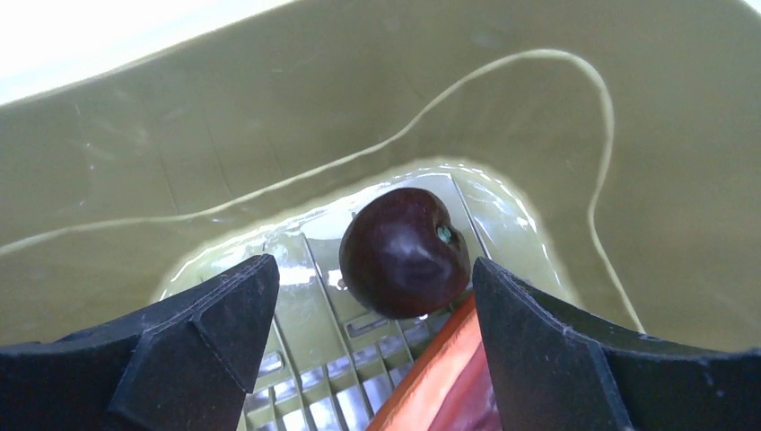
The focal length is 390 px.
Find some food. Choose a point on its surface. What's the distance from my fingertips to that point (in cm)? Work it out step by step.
Where the fingertips would meet: pixel (373, 263), depth ≈ 14.9 cm
Food: pixel (403, 253), depth ≈ 16.9 cm
Ahead = object depth - fingertip depth = 16.9 - 14.9 = 2.0 cm
Right of the fingertips ≈ 1.2 cm
Down from the fingertips ≈ -0.2 cm
Distance = sqrt(ahead^2 + right^2 + down^2) = sqrt(2.0^2 + 1.2^2 + (-0.2)^2) = 2.3 cm
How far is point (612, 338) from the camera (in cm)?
7.1
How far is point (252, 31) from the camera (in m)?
0.10
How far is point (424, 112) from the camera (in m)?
0.18
